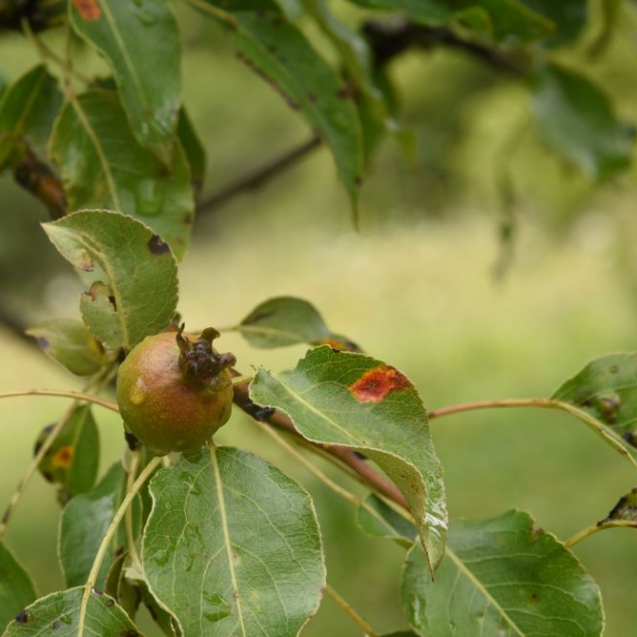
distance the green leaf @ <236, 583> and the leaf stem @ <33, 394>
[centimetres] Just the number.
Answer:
6.8
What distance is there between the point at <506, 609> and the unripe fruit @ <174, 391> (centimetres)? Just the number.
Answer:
8.7
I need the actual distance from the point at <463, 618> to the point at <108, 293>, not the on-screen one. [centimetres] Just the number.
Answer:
9.9
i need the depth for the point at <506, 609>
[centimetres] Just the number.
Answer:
32.9
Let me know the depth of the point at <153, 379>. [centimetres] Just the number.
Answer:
30.0
